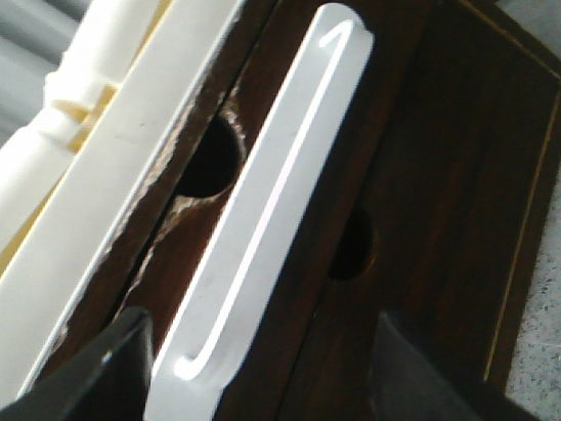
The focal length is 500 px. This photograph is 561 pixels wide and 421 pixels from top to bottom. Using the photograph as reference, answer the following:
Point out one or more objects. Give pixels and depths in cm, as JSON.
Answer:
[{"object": "white bar handle", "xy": [262, 210], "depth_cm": 19.9}]

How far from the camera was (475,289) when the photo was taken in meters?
0.26

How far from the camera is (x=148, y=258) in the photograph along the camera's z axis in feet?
0.67

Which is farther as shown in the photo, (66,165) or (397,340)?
(66,165)

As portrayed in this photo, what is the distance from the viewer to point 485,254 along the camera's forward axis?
0.884 feet

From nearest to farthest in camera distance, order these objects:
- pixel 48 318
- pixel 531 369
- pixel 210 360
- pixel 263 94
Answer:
1. pixel 210 360
2. pixel 48 318
3. pixel 263 94
4. pixel 531 369

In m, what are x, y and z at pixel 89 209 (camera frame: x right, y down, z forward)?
(-0.078, 0.000, 0.203)

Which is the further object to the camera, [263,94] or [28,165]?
[263,94]

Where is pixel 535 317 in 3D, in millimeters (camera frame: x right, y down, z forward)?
(133, 55, 271)

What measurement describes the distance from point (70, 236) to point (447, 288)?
7.03 inches

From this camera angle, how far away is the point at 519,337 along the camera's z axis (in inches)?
10.76

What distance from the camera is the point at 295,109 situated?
21.1 centimetres

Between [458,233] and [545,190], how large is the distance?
0.226 ft

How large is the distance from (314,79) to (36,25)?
67.9cm

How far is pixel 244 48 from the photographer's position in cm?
23.4

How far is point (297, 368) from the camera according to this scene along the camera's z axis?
218 mm

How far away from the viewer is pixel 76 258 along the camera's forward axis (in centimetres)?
19.8

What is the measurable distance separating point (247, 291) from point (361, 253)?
0.08 meters
